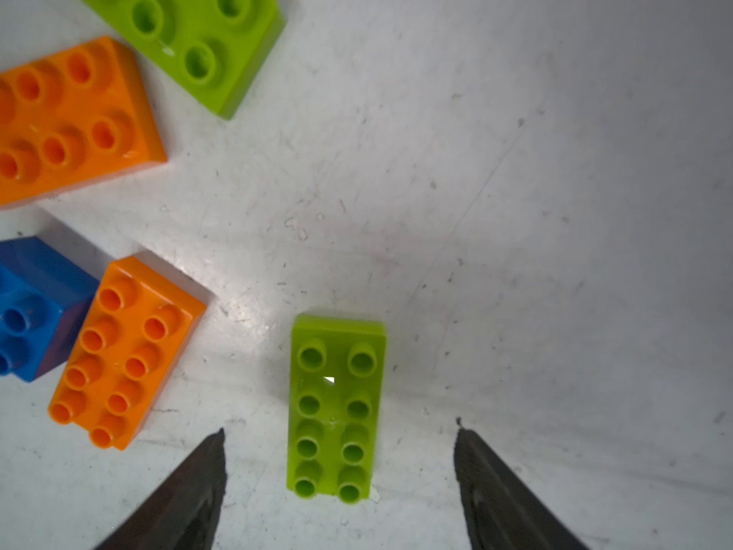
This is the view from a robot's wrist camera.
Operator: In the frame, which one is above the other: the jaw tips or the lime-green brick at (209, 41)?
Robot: The lime-green brick at (209, 41) appears above the jaw tips in the frame.
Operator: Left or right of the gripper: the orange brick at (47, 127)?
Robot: Pretty sure it's left.
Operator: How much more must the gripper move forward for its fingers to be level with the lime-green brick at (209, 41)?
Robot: Around 36 mm to go.
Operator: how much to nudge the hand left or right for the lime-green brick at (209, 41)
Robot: I'd say 36 mm left.
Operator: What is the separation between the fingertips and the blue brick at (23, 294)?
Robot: I'd put it at 107 mm.
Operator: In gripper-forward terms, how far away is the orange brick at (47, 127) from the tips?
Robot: The orange brick at (47, 127) is 32 mm ahead.
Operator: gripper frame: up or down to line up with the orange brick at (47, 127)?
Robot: Shift up.
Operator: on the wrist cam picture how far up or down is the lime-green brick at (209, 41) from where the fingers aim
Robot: It's 103 mm up.
